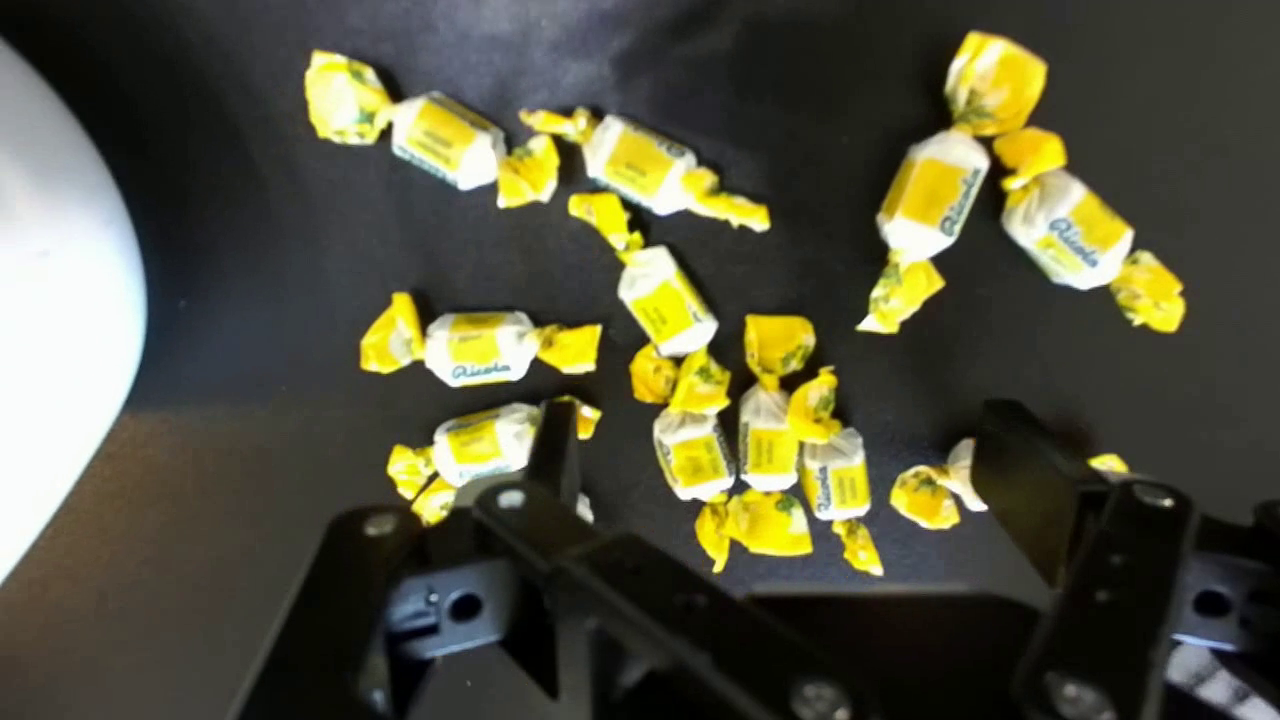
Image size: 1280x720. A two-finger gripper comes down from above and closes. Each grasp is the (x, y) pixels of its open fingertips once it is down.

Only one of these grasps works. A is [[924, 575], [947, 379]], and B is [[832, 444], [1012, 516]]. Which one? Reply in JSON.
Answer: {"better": "A", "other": "blocked"}

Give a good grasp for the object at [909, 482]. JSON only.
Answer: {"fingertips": [[909, 409], [922, 555]]}

